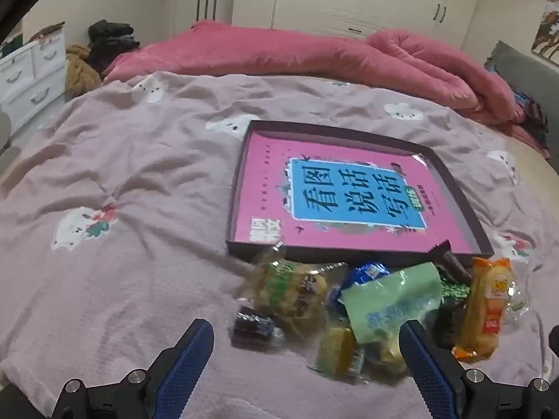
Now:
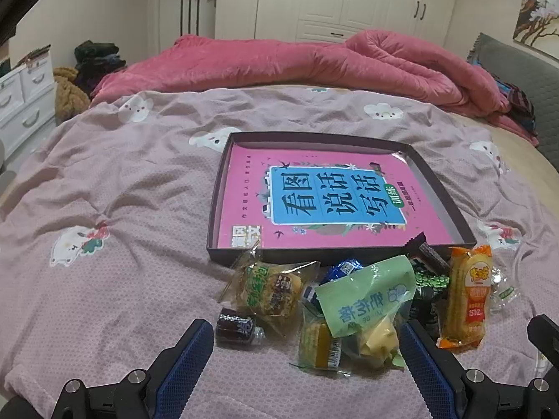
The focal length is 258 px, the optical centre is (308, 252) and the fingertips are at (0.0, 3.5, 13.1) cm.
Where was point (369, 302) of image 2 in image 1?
[396, 309]
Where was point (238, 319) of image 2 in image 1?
[257, 319]
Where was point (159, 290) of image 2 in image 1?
[171, 283]
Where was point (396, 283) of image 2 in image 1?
[423, 291]
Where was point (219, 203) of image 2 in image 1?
[238, 193]
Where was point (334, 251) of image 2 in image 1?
[355, 252]
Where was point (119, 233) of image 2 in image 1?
[128, 218]
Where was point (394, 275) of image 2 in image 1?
[422, 282]
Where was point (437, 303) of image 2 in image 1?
[456, 312]
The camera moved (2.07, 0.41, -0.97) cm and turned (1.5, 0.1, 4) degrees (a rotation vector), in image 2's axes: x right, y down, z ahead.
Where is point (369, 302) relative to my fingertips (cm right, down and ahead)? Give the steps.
Same point in image 1: (396, 309)
Lens distortion: too large to triangulate
Depth ≈ 18.3 cm
Right of the camera ≈ 4.4 cm
Down from the camera ≈ 3.7 cm
From the fingertips = (right, down, depth) - fingertips = (4.4, 3.7, 18.3) - (0.0, 3.5, 13.1) = (4.4, 0.2, 5.2) cm
Between the fingers? no
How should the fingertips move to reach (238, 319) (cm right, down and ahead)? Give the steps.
Same point in image 1: (257, 319)
Lens distortion: too large to triangulate
Depth ≈ 18.9 cm
Right of the camera ≈ -5.5 cm
Down from the camera ≈ 5.2 cm
From the fingertips = (right, down, depth) - fingertips = (-5.5, 5.2, 18.9) - (0.0, 3.5, 13.1) = (-5.5, 1.7, 5.8) cm
Between the fingers? no
